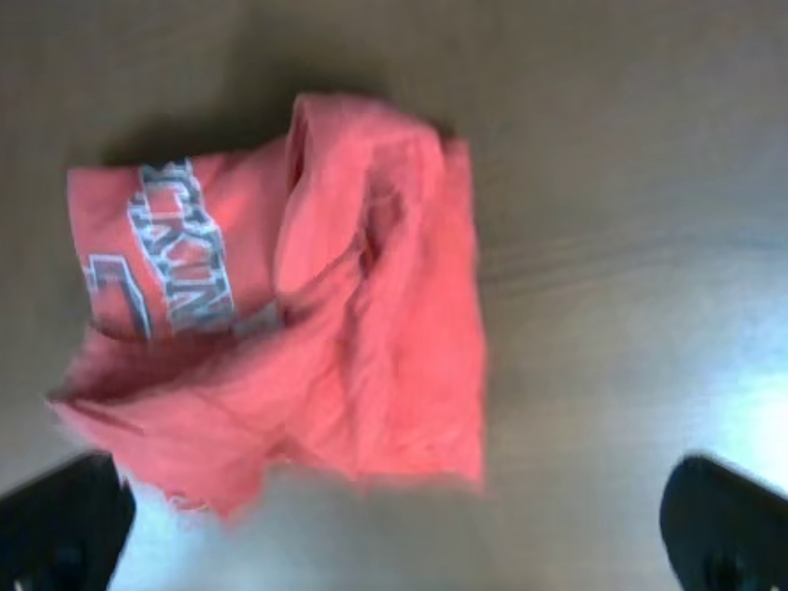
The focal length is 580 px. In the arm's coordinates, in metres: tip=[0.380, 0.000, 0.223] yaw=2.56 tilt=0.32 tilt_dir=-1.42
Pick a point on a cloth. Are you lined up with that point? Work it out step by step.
Cloth: pixel (285, 335)
Going straight down, the gripper lands at: (481, 314)
Offset right in the picture ≈ -0.082 m
Offset up in the picture ≈ -0.005 m
Picture right, in the arm's axes = (cos(yaw), sin(yaw)) = (cos(2.56), sin(2.56)) = (-0.836, 0.549)
Picture up, in the arm's axes = (-sin(yaw), cos(yaw)) = (-0.549, -0.836)
Move = offset right × picture right + offset up × picture up = -0.082 × (-0.836, 0.549) + (-0.005) × (-0.549, -0.836) = (0.071, -0.041) m
New position = tip + move = (0.380, 0.000) + (0.071, -0.041) = (0.451, -0.041) m
Length of the move = √(0.071² + (-0.041)²) = 0.082 m
Lined up (within 0.02 m)? 0.082 ≥ 0.02, so no
